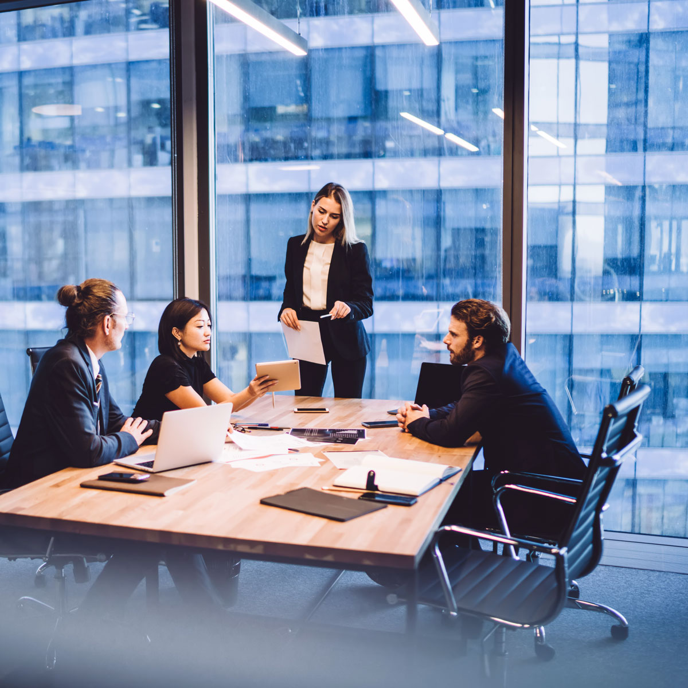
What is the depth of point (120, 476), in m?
2.074
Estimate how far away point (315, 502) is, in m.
1.870
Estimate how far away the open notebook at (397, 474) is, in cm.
210.4
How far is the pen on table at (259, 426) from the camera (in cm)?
292.0
